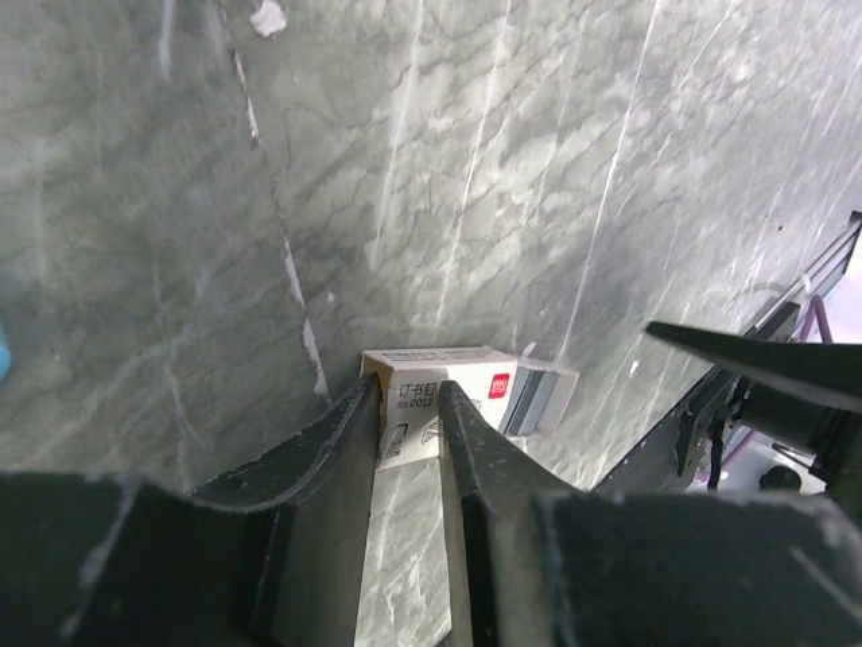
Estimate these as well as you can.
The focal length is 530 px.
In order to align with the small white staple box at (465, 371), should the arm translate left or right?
Right
